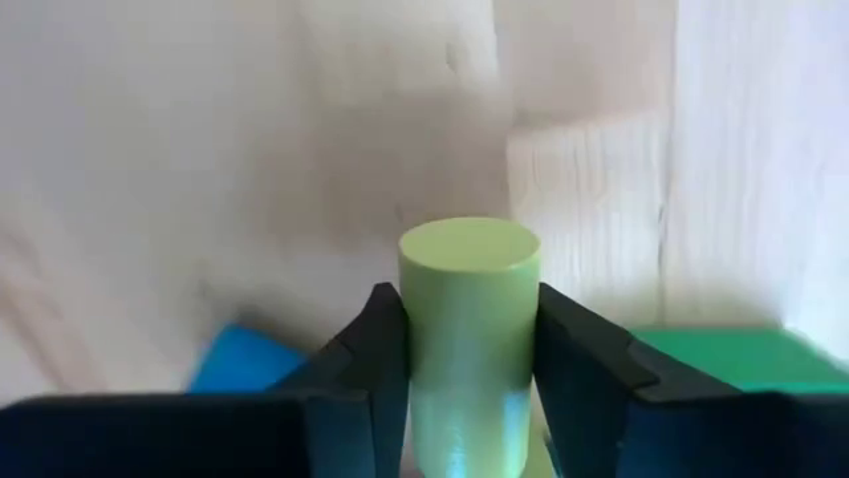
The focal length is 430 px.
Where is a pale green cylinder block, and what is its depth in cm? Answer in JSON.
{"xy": [470, 256], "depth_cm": 8.6}
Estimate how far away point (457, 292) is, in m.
0.082
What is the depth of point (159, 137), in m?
0.117
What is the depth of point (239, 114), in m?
0.115
